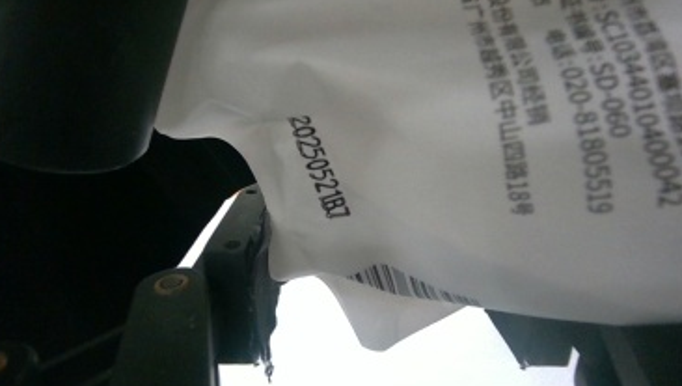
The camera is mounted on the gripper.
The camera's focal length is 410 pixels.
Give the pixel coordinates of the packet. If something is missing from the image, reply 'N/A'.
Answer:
(x=505, y=131)
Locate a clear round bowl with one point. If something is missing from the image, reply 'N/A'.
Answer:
N/A
